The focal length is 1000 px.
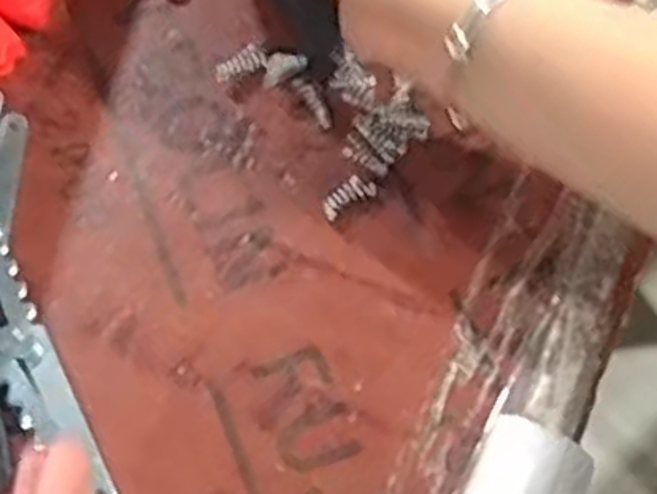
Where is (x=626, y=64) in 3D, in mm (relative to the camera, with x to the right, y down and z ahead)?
(105, -64, 357)

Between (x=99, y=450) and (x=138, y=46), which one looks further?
(x=138, y=46)

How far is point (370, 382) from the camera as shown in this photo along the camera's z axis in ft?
1.335

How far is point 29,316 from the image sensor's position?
1.375 ft

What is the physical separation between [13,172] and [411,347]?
0.631 feet

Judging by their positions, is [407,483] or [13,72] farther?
[13,72]

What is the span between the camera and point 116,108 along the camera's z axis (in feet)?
1.532

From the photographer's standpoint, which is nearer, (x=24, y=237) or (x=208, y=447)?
(x=208, y=447)

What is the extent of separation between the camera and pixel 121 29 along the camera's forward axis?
48.5 cm

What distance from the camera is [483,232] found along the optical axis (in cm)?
43.2

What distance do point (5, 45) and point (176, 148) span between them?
9.4 cm

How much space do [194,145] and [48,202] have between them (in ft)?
0.224

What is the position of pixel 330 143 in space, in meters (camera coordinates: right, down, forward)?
(0.001, -0.045, 0.453)

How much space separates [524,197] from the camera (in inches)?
17.28

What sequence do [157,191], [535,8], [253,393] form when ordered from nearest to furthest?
[535,8], [253,393], [157,191]

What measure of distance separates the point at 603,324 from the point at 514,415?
5.7cm

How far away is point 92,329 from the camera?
0.419m

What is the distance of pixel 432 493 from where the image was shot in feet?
1.266

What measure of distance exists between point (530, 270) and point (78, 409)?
0.196m

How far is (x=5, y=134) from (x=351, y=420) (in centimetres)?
20.3

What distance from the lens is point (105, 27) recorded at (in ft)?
1.590

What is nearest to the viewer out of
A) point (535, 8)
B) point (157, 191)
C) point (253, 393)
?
point (535, 8)

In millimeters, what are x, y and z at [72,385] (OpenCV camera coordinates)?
(-104, 56, 407)
